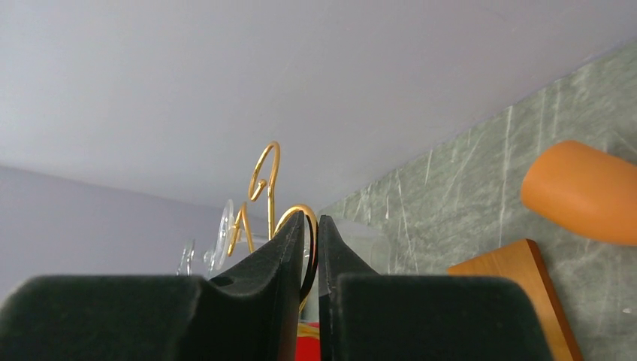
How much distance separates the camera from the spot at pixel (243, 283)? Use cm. 7.2 cm
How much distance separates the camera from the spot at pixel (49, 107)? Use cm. 55.9 cm
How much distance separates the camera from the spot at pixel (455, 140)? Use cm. 53.4 cm
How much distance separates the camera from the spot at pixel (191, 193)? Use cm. 90.3 cm
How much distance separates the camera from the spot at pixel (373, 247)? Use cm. 61.3 cm
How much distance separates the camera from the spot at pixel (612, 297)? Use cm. 30.6 cm
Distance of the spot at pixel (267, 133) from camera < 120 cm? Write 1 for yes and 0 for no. 1
